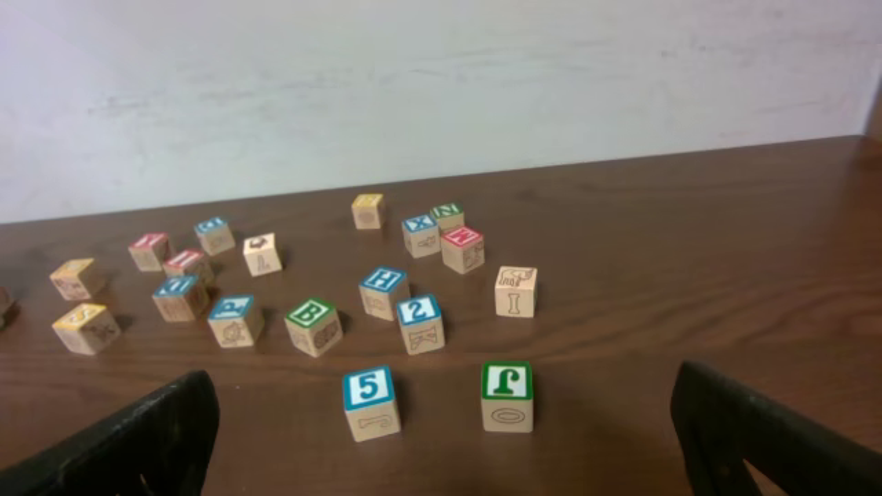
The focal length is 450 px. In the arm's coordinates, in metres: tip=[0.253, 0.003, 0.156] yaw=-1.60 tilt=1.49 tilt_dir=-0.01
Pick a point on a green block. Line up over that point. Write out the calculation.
Green block: pixel (506, 376)
Going straight down, the gripper lands: below the picture
Gap right in the picture ≈ 0.025 m
Gap up in the picture ≈ 0.134 m
Picture right, in the arm's axes = (cos(yaw), sin(yaw)) = (cos(-1.60), sin(-1.60)) = (-0.029, -1.000)
Picture up, in the arm's axes = (-sin(yaw), cos(yaw)) = (1.000, -0.029)
Move = gap right × picture right + gap up × picture up = 0.025 × (-0.029, -1.000) + 0.134 × (1.000, -0.029) = (0.133, -0.029) m
New position = tip + move = (0.253, 0.003) + (0.133, -0.029) = (0.386, -0.026) m
Distance to move = √(0.133² + (-0.029)²) = 0.136 m
Lined up to begin with (within 0.02 m)? 0.136 ≥ 0.02, so no
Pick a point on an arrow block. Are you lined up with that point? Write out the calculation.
Arrow block: pixel (262, 255)
Going straight down, the gripper lands: below the picture
Gap right in the picture ≈ -0.193 m
Gap up in the picture ≈ 0.313 m
Picture right, in the arm's axes = (cos(yaw), sin(yaw)) = (cos(-1.60), sin(-1.60)) = (-0.029, -1.000)
Picture up, in the arm's axes = (-sin(yaw), cos(yaw)) = (1.000, -0.029)
Move = gap right × picture right + gap up × picture up = -0.193 × (-0.029, -1.000) + 0.313 × (1.000, -0.029) = (0.319, 0.184) m
New position = tip + move = (0.253, 0.003) + (0.319, 0.184) = (0.572, 0.187) m
Distance to move = √(0.319² + 0.184²) = 0.368 m
Lined up (within 0.02 m)? 0.368 ≥ 0.02, so no
